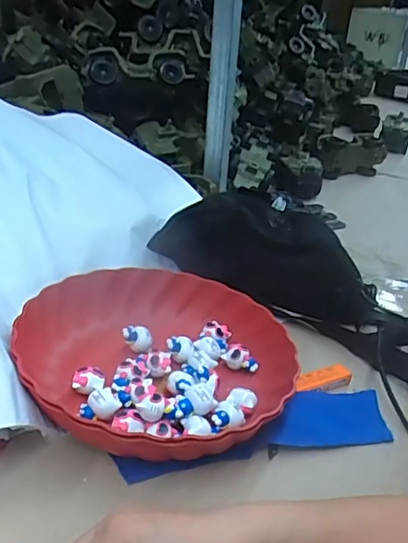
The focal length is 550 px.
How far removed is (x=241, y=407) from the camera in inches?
18.25

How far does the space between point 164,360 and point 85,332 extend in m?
0.093

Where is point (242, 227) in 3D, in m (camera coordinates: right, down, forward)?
(0.045, -0.049, 0.632)

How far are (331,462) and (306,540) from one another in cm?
14.1

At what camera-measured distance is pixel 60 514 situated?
382mm

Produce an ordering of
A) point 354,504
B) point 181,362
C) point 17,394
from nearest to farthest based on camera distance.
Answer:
point 354,504 → point 17,394 → point 181,362

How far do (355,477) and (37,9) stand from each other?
105.6cm

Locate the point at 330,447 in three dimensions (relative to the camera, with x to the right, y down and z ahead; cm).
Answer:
(10.9, 15.3, 45.5)

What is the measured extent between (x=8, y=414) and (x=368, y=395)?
330 millimetres

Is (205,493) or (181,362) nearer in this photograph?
(205,493)

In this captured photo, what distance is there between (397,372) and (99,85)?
2.270 feet

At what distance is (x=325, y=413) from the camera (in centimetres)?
49.2

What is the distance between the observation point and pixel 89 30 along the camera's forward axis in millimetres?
1036

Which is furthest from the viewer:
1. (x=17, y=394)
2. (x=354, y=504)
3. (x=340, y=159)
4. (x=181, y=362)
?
(x=340, y=159)

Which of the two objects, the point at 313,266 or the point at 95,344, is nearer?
the point at 95,344

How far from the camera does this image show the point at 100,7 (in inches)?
42.82

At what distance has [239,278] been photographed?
0.685 m

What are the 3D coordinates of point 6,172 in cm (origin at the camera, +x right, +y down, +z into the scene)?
(-22.0, -10.8, 63.8)

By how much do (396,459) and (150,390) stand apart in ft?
0.730

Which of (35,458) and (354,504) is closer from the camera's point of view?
(354,504)

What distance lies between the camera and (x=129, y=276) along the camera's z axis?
58.0cm

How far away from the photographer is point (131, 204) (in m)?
0.718

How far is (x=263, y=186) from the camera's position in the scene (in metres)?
1.025
